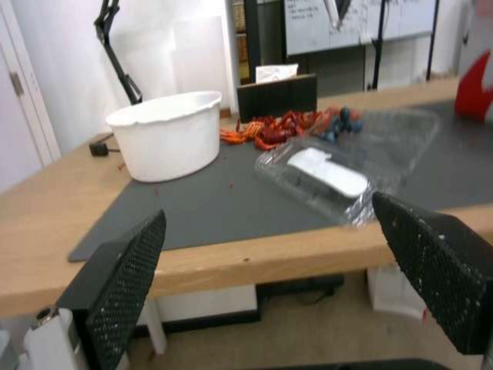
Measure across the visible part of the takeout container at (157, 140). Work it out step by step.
True size ≈ 18.3 cm
Edges: (120, 149), (218, 126)
Size in pixels = √((218 - 120)² + (149 - 126)²) = 101 px
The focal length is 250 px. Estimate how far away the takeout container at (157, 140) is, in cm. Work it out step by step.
Distance from the camera = focal length × true size / size in pixels = 250 × 18.3 / 101 = 45.3 cm
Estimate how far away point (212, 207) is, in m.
0.36
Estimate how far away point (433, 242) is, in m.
0.08
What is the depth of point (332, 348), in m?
1.03
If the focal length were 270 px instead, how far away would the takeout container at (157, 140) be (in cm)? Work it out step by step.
Distance from the camera = focal length × true size / size in pixels = 270 × 18.3 / 101 = 48.9 cm
